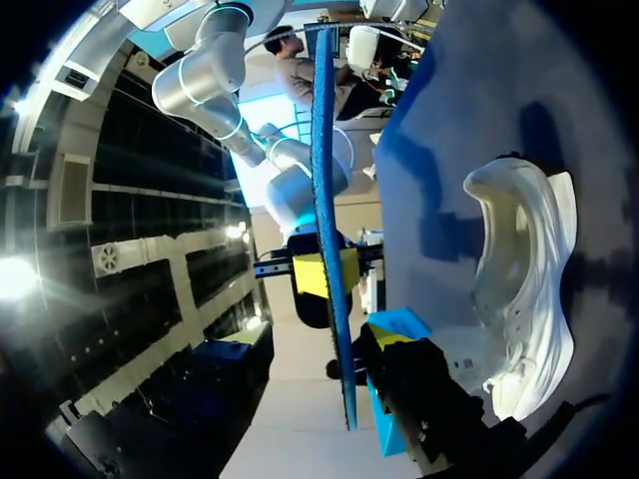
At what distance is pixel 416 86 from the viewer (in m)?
0.35

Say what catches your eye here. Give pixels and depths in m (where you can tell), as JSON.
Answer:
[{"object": "shoe", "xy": [524, 290]}, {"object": "insole", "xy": [325, 200], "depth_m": 0.080}]

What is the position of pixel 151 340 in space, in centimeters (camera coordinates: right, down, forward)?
(-316.6, 183.4, 276.7)

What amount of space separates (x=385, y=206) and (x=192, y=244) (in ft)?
16.01

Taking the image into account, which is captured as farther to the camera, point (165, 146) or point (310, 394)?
point (165, 146)

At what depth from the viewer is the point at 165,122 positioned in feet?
10.99

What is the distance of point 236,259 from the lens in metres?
6.12

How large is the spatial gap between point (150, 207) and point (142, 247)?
33.68 inches

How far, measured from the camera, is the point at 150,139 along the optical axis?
9.859 ft

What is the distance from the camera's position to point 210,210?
5158 millimetres

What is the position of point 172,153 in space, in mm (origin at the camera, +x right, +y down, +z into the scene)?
(-3400, -2131, 3738)

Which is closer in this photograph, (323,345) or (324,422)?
(324,422)

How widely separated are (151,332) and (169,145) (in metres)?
4.08

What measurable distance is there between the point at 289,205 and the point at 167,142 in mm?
5206

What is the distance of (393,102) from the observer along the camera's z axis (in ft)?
3.29

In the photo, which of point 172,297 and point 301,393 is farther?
point 172,297

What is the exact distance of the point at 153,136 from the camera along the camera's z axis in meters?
3.09

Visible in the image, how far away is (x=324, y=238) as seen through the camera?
0.271 feet
